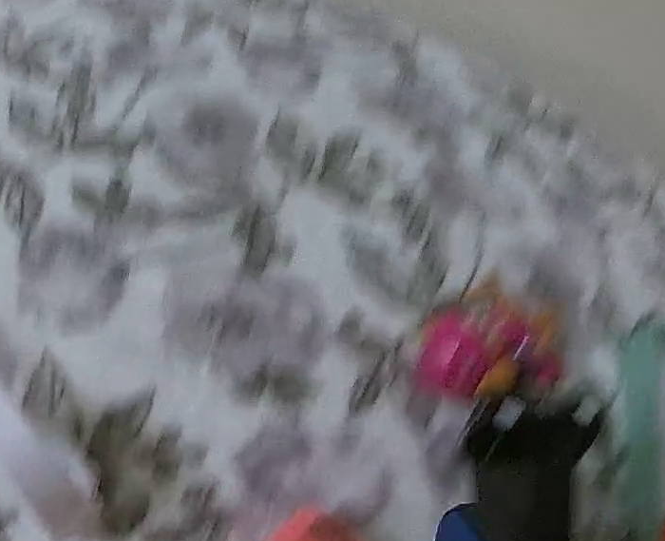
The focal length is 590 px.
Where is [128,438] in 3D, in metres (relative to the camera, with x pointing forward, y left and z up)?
(0.212, 0.079, -0.066)

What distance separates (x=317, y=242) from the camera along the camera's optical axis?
289mm

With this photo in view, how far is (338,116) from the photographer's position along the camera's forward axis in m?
0.35

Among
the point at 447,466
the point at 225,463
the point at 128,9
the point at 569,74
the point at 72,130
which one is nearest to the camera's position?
the point at 225,463

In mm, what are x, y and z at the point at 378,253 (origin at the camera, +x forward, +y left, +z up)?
(294, -23, 9)

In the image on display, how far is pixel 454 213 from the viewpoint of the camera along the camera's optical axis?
322mm

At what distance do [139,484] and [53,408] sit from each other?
48mm

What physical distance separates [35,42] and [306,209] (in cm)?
21.8

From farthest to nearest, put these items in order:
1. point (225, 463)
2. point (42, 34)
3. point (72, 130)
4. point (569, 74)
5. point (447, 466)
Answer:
point (569, 74)
point (42, 34)
point (72, 130)
point (447, 466)
point (225, 463)

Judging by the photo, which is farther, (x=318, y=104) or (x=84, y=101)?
(x=318, y=104)

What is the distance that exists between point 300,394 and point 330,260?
7.1 cm

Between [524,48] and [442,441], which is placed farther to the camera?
[524,48]

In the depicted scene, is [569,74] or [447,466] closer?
[447,466]

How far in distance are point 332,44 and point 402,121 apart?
82 millimetres

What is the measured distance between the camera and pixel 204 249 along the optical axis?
0.27 meters

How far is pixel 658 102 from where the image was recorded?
0.40m

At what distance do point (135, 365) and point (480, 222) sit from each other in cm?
20.2

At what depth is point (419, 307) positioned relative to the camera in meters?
0.28

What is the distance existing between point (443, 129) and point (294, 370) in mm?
197

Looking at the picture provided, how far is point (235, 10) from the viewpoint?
1.278 ft

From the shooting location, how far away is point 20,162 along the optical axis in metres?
0.27

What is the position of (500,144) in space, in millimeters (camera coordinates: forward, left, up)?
(370, -113, 83)

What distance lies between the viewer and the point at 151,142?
301mm
